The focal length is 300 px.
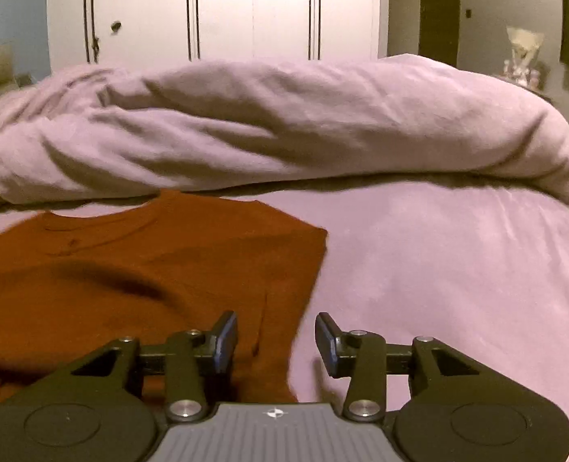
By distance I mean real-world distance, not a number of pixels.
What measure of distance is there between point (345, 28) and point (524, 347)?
2120 mm

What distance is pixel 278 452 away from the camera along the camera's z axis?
1.71 inches

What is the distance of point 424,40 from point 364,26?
6.267 feet

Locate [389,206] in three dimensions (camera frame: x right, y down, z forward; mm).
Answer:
(111, -26, 307)

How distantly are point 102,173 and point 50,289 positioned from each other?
0.18 meters

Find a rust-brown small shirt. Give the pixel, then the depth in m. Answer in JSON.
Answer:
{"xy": [120, 270], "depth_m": 0.195}

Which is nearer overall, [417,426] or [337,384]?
[417,426]

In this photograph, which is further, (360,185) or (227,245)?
(360,185)

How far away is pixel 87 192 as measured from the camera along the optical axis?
33.5cm

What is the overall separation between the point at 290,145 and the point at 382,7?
2028mm

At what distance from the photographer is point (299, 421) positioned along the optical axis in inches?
2.05

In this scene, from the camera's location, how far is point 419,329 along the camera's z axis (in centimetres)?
17.9

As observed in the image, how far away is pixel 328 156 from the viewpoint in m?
0.33

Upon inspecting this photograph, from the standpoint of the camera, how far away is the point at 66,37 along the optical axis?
4.869 feet

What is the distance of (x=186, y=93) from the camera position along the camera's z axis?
13.55 inches

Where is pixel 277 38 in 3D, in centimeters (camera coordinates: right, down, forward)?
(-3.8, -128.1, 172.1)

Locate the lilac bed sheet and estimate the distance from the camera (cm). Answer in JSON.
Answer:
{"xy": [453, 281], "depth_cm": 21.7}

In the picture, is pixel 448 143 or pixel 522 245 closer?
pixel 522 245

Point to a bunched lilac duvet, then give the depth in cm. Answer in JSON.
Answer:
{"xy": [271, 124], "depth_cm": 32.2}

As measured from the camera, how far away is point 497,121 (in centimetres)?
33.3
